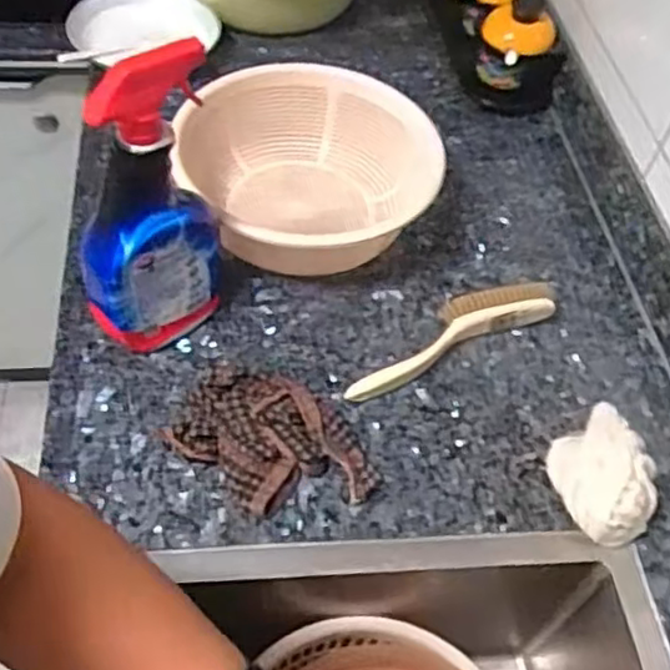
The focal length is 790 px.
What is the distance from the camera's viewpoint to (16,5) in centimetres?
121.8

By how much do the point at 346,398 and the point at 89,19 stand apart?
2.224 feet

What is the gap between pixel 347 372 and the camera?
0.76 meters

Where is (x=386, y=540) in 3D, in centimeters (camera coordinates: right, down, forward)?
(4.2, 17.1, 65.1)

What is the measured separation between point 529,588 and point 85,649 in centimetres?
41.0

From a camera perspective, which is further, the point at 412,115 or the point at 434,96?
the point at 434,96

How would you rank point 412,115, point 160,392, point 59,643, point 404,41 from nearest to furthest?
1. point 59,643
2. point 160,392
3. point 412,115
4. point 404,41

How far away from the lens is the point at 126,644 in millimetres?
393

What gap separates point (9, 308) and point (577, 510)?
1.06 meters

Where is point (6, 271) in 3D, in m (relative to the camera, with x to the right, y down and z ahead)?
(-0.562, -0.109, 1.326)

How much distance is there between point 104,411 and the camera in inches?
27.66

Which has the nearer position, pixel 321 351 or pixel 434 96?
pixel 321 351

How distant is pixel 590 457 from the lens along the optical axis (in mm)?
664

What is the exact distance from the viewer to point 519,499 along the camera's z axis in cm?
69.1

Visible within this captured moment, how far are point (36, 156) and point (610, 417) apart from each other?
0.93 metres

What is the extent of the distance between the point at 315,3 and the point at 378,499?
0.70 metres

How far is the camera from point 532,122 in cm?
102.8

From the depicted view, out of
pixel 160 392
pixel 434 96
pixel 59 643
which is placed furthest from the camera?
pixel 434 96

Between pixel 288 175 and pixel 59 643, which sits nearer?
pixel 59 643

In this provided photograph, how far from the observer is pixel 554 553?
0.66m

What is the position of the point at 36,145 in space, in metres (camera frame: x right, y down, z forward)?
(-0.455, -0.289, 1.190)

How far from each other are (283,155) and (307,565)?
19.42 inches

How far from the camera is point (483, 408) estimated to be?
74.6cm
